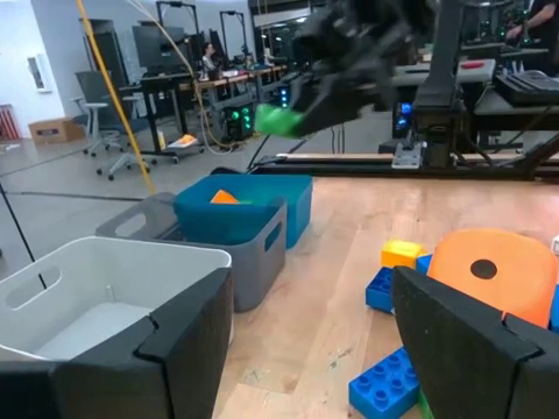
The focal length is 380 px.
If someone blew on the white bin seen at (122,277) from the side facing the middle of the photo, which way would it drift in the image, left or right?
left

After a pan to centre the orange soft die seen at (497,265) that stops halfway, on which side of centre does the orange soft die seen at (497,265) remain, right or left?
right

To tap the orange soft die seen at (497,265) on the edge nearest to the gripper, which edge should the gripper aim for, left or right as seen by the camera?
left

